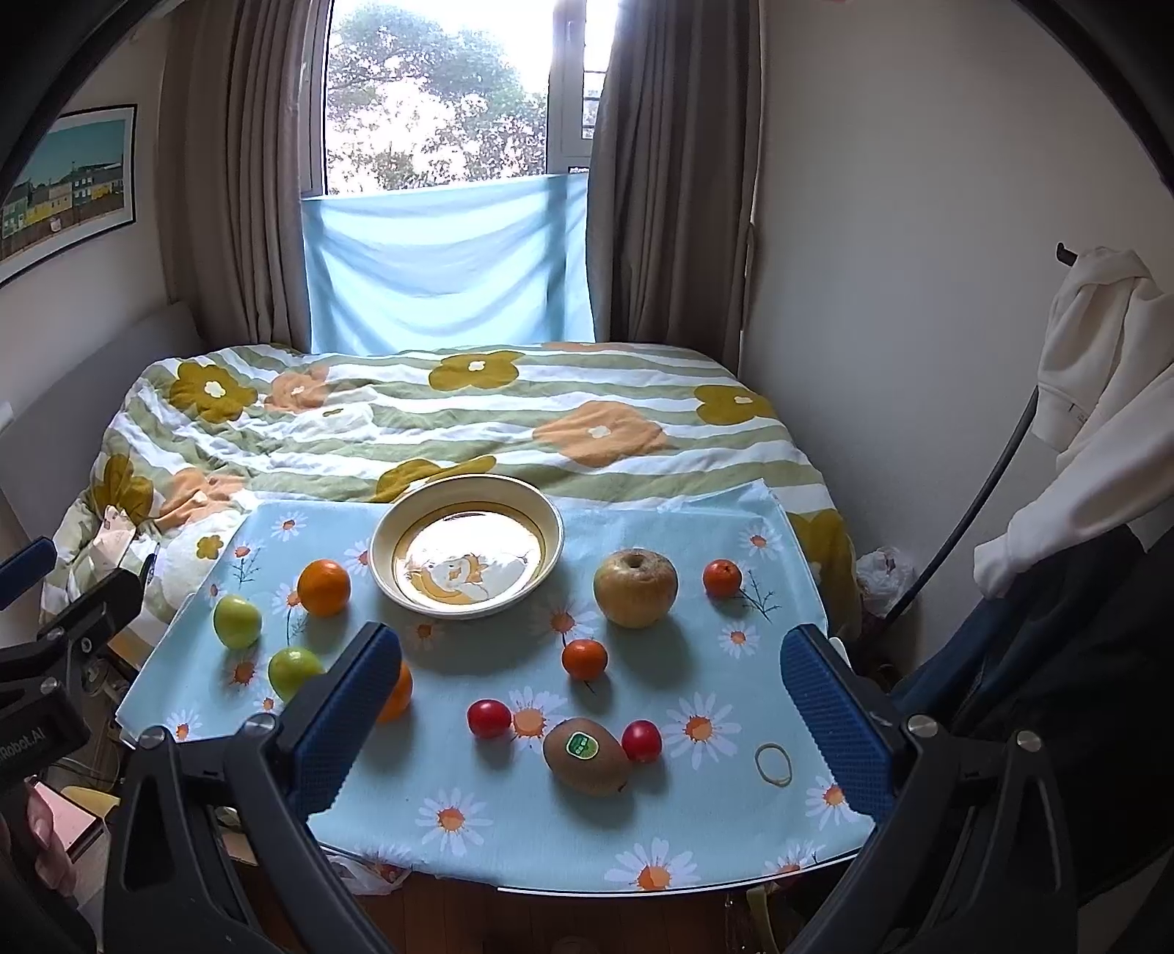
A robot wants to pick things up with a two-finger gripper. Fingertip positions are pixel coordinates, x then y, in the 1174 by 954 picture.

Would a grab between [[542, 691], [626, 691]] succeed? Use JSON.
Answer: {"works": false, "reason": "slips"}

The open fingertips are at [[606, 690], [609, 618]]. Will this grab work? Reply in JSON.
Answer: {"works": false, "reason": "slips"}

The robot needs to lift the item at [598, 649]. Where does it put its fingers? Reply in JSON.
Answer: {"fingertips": [[582, 707], [585, 631]]}

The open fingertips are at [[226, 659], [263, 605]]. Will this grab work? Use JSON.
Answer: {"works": true}

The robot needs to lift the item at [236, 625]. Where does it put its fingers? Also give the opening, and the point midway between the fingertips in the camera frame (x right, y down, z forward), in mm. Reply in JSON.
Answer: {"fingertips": [[217, 652], [266, 606]], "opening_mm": 75, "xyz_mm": [-342, 126, 334]}

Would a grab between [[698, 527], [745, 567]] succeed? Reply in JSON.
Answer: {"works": false, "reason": "misses"}

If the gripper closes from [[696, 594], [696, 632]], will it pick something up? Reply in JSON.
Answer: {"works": false, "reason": "misses"}

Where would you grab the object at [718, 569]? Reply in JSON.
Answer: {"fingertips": [[687, 568], [754, 601]]}

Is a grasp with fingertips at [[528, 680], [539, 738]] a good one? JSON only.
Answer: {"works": false, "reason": "misses"}

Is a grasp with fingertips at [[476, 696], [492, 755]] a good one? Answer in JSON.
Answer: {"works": true}

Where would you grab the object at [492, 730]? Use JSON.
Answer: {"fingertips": [[458, 733], [523, 712]]}

